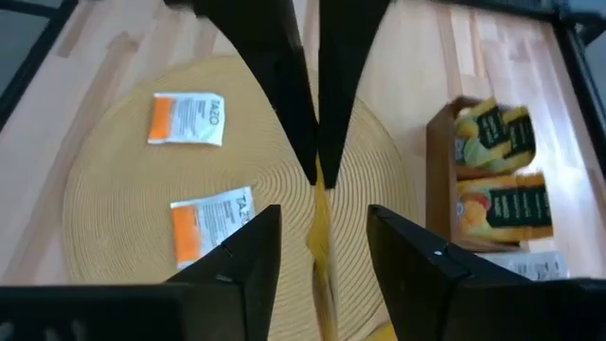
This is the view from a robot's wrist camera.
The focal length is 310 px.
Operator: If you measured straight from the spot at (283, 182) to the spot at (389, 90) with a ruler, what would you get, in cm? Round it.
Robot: 20 cm
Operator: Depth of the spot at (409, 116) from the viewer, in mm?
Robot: 401 mm
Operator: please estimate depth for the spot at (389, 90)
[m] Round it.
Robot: 0.42 m
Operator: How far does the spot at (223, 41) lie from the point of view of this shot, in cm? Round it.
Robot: 41 cm
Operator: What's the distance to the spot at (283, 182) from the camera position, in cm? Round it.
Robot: 34 cm
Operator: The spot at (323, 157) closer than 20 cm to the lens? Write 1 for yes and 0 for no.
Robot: 1
